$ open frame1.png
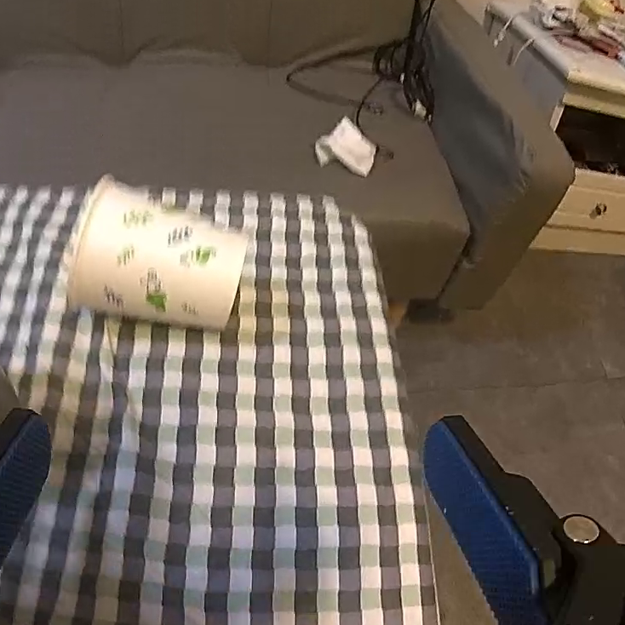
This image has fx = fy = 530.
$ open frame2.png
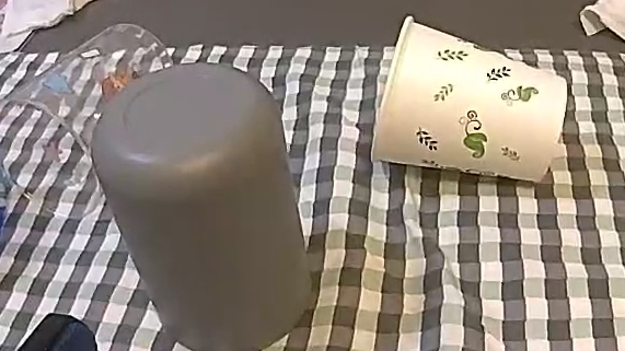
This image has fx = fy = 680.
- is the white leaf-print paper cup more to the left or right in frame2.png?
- Right
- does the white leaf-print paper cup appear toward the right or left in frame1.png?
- Left
